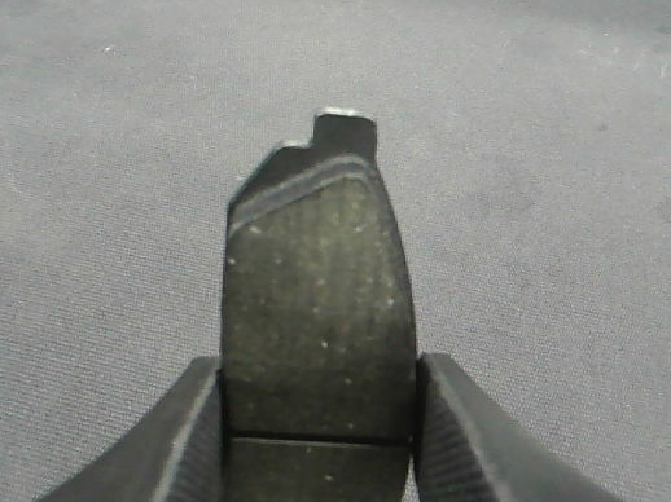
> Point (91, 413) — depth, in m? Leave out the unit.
0.312
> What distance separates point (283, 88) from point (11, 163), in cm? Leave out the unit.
19.4
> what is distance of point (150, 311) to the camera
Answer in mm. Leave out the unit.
349
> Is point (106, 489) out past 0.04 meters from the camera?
yep
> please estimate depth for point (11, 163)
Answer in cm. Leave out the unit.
41.6
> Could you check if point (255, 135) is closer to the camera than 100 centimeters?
yep
